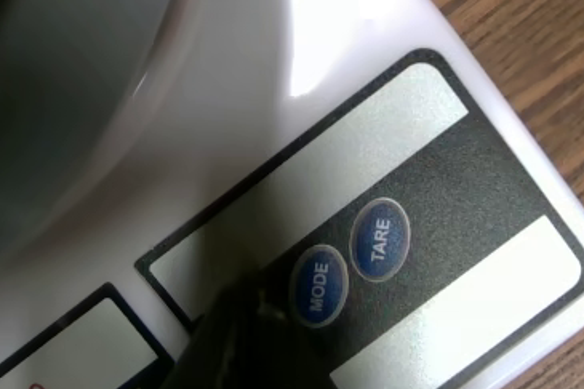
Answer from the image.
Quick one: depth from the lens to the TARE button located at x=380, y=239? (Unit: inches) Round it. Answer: 4 in
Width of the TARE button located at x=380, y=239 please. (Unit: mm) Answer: 11 mm
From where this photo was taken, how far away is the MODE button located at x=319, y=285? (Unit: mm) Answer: 97 mm
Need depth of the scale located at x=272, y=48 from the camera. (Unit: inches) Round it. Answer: 4 in
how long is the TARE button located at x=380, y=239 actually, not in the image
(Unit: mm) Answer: 15 mm
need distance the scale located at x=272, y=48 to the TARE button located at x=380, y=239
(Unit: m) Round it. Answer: 0.04 m
